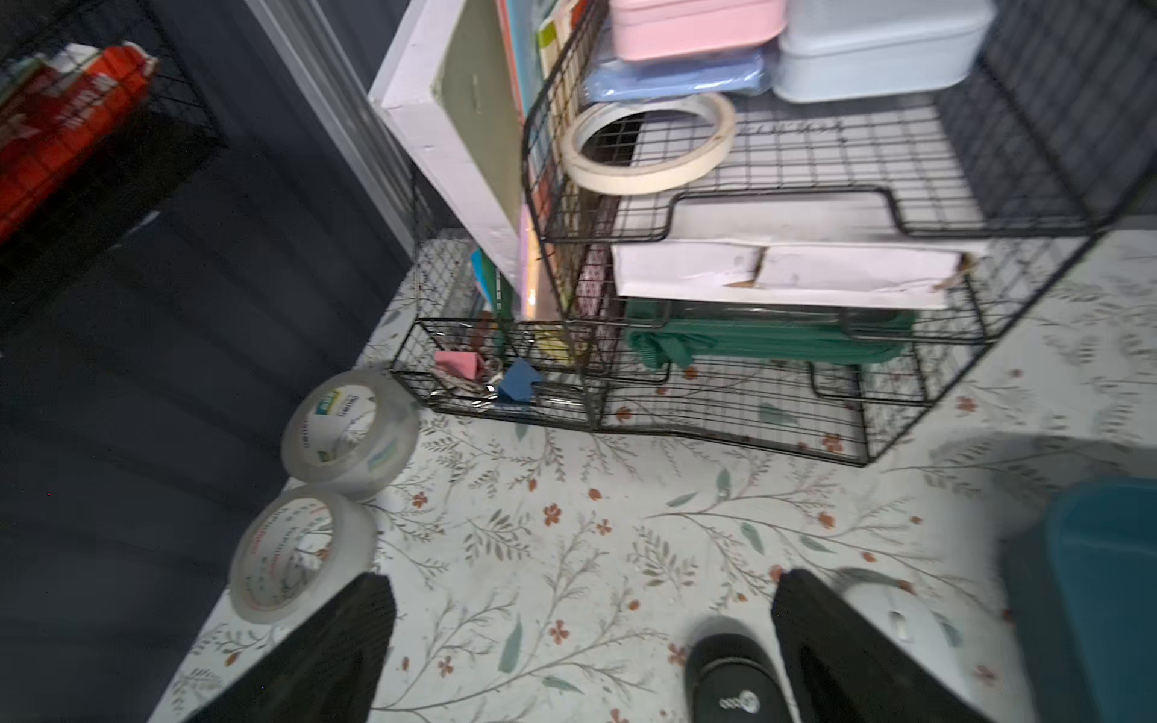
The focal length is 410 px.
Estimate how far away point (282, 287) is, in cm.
44.3
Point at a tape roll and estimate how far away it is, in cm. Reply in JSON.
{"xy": [608, 179], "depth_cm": 20.3}
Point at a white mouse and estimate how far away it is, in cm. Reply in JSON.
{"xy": [893, 611], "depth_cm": 25.8}
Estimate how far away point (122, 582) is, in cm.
32.7
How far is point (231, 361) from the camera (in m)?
0.402
